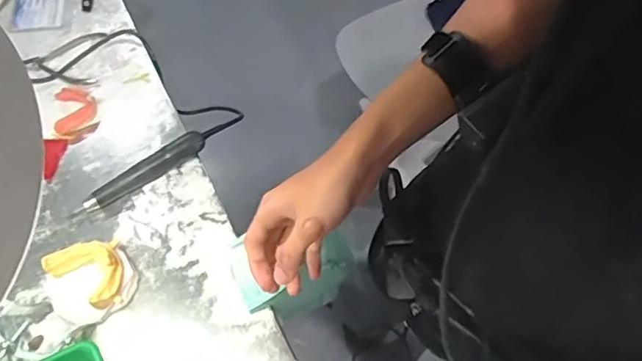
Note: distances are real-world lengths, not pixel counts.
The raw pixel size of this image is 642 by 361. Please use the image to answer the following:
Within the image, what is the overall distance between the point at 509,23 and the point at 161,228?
40.1cm

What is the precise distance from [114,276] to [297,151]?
3.702 ft

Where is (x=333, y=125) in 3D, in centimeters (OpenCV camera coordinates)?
(3.8, -16.4, 165.1)

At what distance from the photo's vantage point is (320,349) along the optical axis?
1276 millimetres

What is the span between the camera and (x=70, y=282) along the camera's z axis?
0.546m

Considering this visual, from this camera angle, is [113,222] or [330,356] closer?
[113,222]

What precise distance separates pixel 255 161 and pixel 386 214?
3.432ft

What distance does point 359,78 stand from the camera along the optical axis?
1.157 meters

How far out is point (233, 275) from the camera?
57.5 centimetres

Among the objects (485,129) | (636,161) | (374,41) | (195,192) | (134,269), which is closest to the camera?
(636,161)

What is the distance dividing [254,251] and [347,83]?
124.6 cm

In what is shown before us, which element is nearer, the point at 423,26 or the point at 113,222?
the point at 113,222

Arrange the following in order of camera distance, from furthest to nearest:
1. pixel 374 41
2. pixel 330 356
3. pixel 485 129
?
pixel 330 356 → pixel 374 41 → pixel 485 129

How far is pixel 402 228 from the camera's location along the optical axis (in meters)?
0.580

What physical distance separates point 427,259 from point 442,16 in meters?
0.827

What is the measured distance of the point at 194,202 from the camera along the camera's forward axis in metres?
0.618

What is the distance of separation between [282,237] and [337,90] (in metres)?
1.205

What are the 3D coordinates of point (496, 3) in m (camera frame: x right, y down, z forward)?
(0.135, -0.136, 0.428)

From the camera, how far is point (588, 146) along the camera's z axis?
1.274 feet

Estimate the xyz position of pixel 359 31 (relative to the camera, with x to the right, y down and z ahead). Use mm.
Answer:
(79, -308, 1148)

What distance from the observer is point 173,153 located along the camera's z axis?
63.0 cm

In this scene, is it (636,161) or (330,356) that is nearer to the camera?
(636,161)

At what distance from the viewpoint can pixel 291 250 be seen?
1.402 ft
